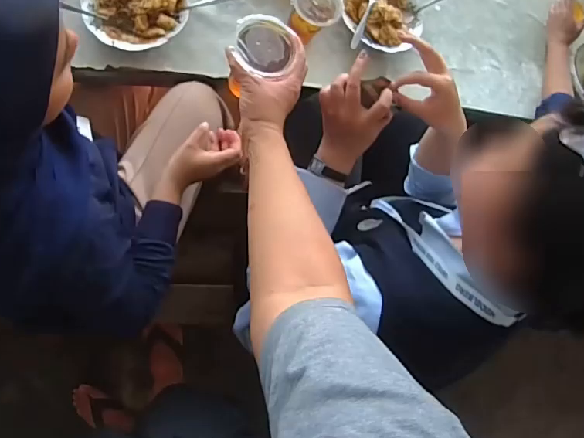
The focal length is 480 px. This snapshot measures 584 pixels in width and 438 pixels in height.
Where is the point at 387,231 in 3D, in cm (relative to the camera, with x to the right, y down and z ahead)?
(14.3, 2.0, 69.5)

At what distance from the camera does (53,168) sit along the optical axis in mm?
459

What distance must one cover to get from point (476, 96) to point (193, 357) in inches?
41.15

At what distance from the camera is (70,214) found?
1.511 feet

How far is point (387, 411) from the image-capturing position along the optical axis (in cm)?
26.6

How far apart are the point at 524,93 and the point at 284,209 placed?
0.83 meters

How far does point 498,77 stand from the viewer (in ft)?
3.33

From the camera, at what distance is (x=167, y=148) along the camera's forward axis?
763 mm

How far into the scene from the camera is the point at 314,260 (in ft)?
1.57

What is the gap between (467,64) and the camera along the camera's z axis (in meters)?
1.00

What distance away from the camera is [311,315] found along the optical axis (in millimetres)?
393

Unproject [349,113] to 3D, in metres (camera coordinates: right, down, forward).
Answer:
(0.081, -0.140, 0.641)

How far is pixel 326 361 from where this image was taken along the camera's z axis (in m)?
0.32

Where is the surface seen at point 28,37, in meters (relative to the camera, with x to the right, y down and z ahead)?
(-0.183, -0.129, 0.281)
